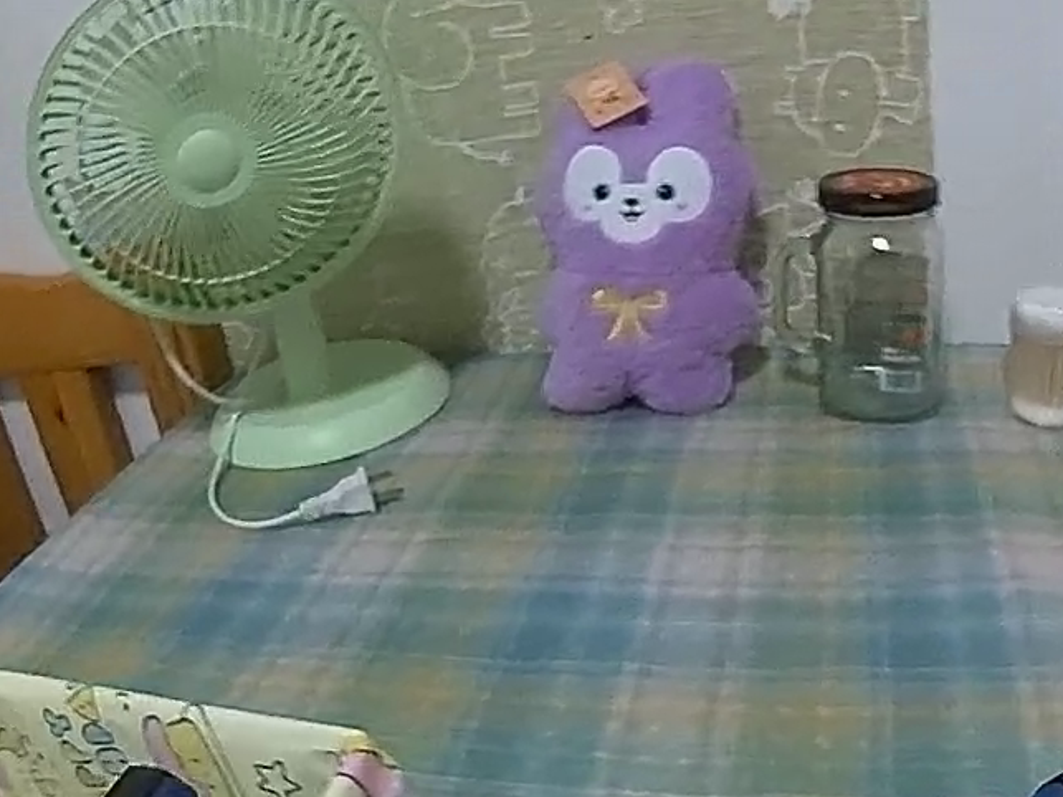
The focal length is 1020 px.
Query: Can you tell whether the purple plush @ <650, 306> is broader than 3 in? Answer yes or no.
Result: yes
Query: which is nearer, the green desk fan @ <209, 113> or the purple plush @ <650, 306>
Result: Going with the green desk fan.
